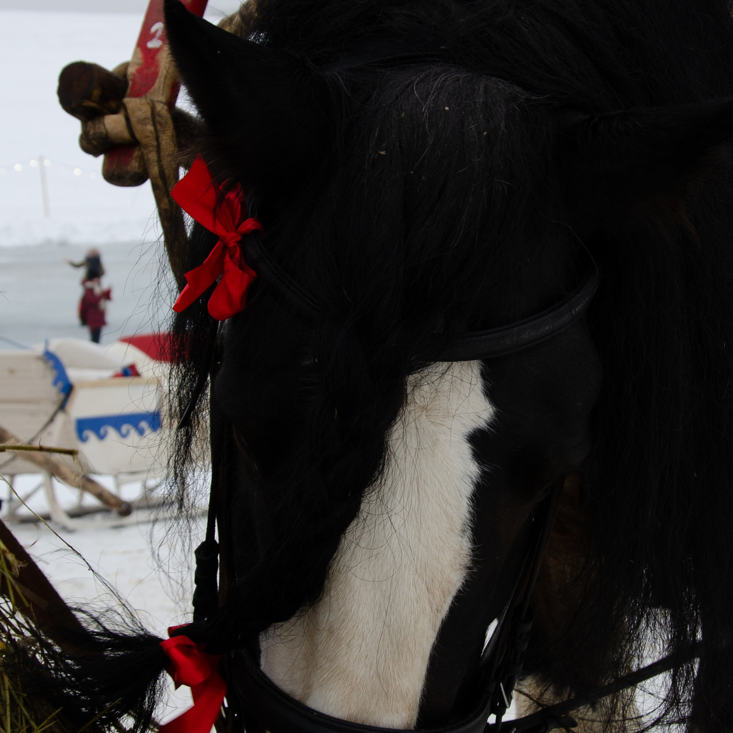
**Question:** Say the depth of the red ribbon bow seen at (226, 247).
Options: 96.5 centimetres | 50.8 centimetres
**Answer:** 96.5 centimetres

**Question:** How long is the red ribbon bow seen at (226, 247)?
Options: 23.3 centimetres | 5.3 centimetres | 48.7 centimetres | 11.1 centimetres
**Answer:** 11.1 centimetres

